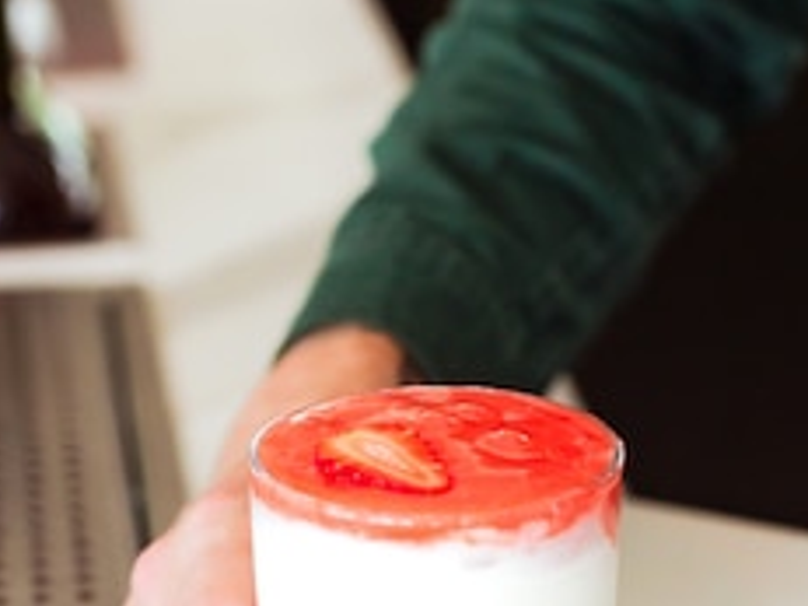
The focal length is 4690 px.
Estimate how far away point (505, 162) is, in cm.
134.0
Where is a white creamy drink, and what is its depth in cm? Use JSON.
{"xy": [438, 597], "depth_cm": 105.2}
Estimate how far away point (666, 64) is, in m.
1.412
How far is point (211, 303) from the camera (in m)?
1.524
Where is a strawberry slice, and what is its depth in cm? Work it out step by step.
Position in the image: (383, 460)
Opposite edges: (320, 450), (449, 474)
Size in the image = sqrt((449 - 320)^2 + (474 - 450)^2) = 131 px
True size ≈ 3.0 cm
Distance from the camera = focal length * true size / size in the image = 4690 * 3.0 / 131 = 107.4 cm
